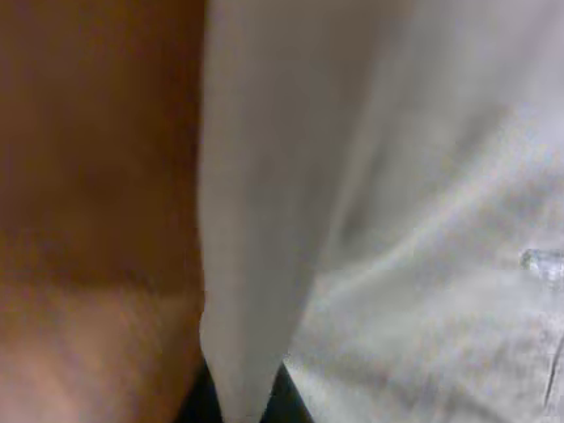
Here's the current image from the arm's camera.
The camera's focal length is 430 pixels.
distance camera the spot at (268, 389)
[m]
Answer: 0.070 m
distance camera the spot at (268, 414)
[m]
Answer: 0.062 m
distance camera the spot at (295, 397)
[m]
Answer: 0.068 m
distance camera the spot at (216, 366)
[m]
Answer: 0.078 m
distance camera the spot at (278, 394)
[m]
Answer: 0.068 m
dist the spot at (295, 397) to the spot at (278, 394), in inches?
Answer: 0.1 in
